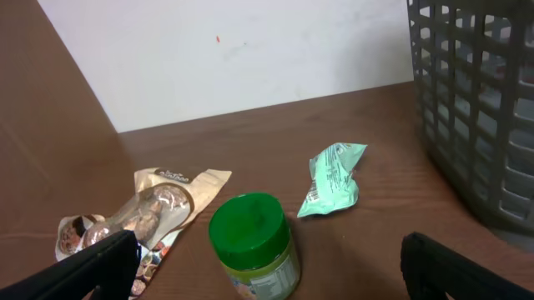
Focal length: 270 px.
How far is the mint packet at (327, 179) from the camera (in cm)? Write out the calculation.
Actual size ≈ 4.9 cm
Opposite edges: (311, 177), (356, 185)
Apparent size = √((356 − 311)² + (185 − 177)²) = 46 px
Depth = focal length × actual size ÷ apparent size = 270 × 4.9 ÷ 46 = 28.8 cm
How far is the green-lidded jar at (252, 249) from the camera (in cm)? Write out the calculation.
Actual size ≈ 6.1 cm
Opposite edges: (222, 262), (291, 235)
Apparent size = √((291 − 222)² + (262 − 235)²) = 74 px
Depth = focal length × actual size ÷ apparent size = 270 × 6.1 ÷ 74 = 22.3 cm
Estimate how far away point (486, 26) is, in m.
0.177
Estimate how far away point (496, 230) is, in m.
0.249
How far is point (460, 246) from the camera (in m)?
0.248
